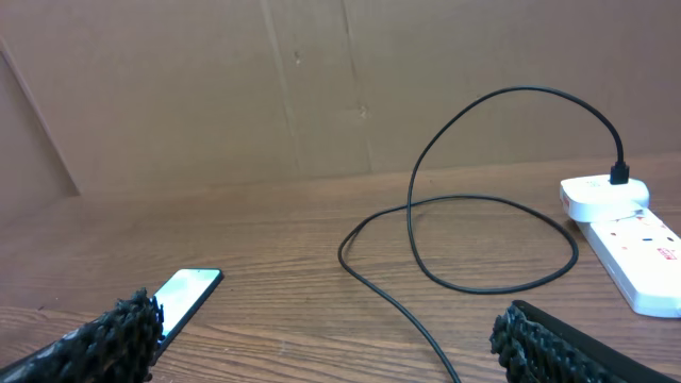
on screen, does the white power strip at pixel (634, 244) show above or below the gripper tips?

Above.

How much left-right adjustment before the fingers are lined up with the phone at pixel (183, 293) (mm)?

left by 192

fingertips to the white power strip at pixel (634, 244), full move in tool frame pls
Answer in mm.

right by 273, down by 106, forward by 197

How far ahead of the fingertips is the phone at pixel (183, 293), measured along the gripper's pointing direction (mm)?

260

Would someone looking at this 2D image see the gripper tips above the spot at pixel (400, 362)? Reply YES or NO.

YES.

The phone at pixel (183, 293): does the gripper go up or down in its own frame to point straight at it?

down

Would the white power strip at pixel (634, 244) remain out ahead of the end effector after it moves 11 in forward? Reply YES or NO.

NO.

